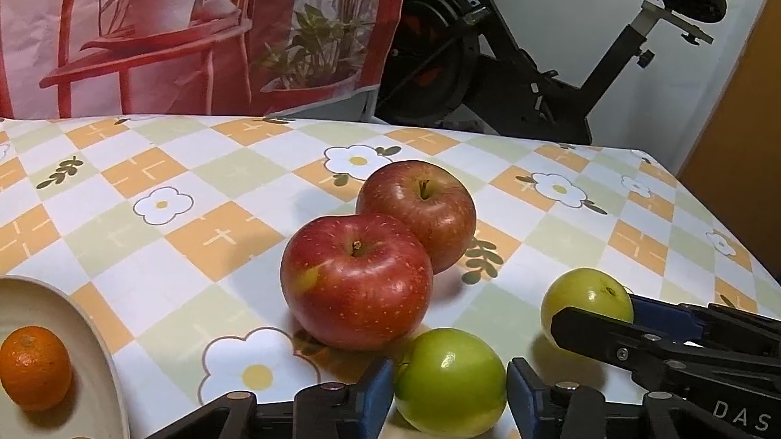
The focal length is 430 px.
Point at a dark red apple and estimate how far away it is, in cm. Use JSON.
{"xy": [356, 276], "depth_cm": 16.2}
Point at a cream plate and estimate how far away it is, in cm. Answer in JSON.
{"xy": [93, 410], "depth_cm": 12.5}
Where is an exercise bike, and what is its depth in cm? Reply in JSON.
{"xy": [438, 70], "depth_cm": 120.2}
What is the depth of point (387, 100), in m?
1.318
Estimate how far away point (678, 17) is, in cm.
80.8
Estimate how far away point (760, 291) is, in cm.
34.8
